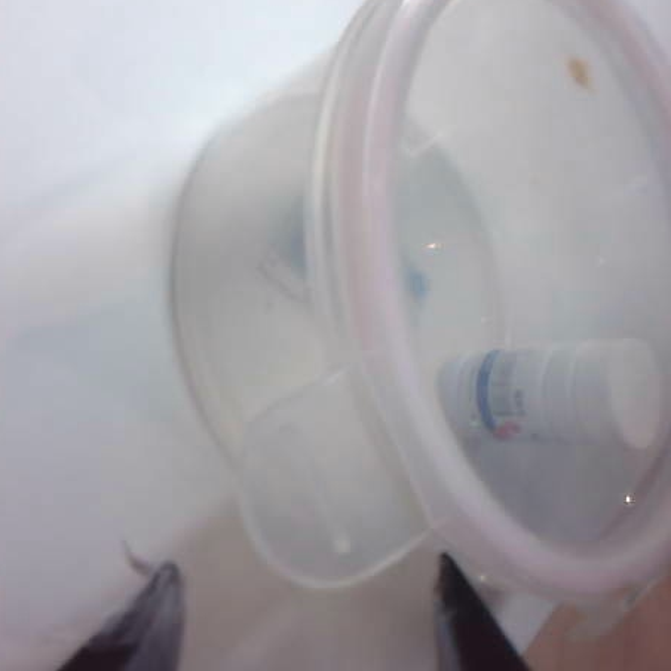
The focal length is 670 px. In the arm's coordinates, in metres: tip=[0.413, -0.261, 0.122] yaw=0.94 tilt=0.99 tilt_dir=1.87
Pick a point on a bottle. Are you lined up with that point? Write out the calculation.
Bottle: at (557, 394)
Spot straight below the gripper: (91, 538)
Gap right in the image: about 0.112 m
Gap up in the image: about 0.040 m
Image right, in the arm's axes = (cos(yaw), sin(yaw)) = (cos(0.94), sin(0.94)) = (0.590, 0.808)
Image up, in the arm's axes = (-sin(yaw), cos(yaw)) = (-0.808, 0.590)
Move = gap right * image right + gap up * image up = 0.112 * (0.590, 0.808) + 0.040 * (-0.808, 0.590) = (0.034, 0.114) m
New position = tip + move = (0.413, -0.261) + (0.034, 0.114) = (0.447, -0.147) m
Distance to move = sqrt(0.034^2 + 0.114^2) = 0.119 m
Lined up (within 0.02 m)? 0.119 >= 0.02, so no
